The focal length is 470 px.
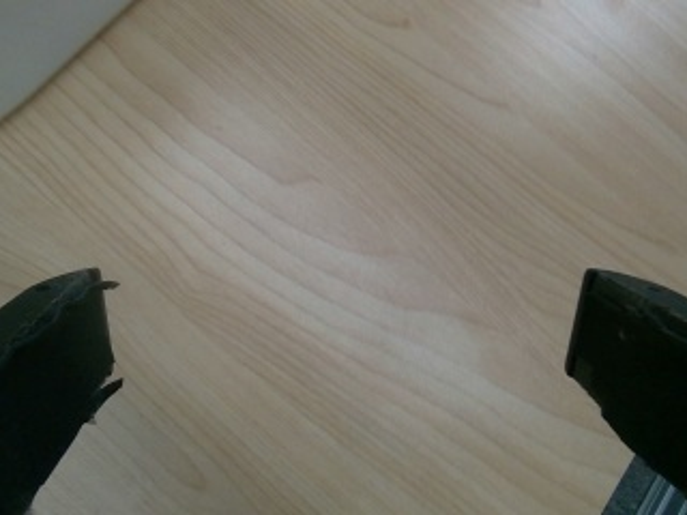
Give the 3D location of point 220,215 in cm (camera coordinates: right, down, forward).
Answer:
(-5.5, -1.8, 20.2)

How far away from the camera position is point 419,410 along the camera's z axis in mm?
209

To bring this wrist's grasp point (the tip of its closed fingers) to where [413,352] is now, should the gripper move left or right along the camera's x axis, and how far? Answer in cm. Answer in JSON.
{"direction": "right", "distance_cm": 3.2}

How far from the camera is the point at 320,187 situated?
8.43 inches

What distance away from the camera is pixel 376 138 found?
0.735 feet

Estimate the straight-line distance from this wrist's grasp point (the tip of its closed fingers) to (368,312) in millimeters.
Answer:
100

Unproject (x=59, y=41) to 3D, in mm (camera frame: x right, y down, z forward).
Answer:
(-124, -94, 191)

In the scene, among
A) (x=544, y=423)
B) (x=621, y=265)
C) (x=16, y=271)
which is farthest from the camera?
(x=621, y=265)

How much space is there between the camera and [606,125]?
0.836 feet

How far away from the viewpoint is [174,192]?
0.20m

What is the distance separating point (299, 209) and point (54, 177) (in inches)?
4.18

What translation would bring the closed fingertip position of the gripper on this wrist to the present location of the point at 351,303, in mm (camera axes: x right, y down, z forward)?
(5, 14, 96)

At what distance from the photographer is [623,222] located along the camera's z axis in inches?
9.76

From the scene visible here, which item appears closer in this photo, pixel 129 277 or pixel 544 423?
pixel 129 277

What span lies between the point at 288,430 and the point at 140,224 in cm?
10.8

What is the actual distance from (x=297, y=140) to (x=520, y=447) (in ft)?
0.56

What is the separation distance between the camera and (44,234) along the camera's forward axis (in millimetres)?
183

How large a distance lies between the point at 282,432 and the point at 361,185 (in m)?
0.12

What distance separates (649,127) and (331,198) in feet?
0.58

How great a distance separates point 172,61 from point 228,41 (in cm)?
2.8

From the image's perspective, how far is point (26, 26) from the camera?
0.19 metres

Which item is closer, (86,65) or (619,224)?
(86,65)

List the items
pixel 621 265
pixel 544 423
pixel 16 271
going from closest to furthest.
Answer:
pixel 16 271, pixel 544 423, pixel 621 265

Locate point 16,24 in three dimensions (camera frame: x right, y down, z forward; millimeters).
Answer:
(-144, -103, 191)

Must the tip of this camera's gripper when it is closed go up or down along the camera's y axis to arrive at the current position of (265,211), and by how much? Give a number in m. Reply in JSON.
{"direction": "up", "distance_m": 0.027}

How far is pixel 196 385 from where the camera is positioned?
189mm

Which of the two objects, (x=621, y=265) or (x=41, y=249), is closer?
(x=41, y=249)
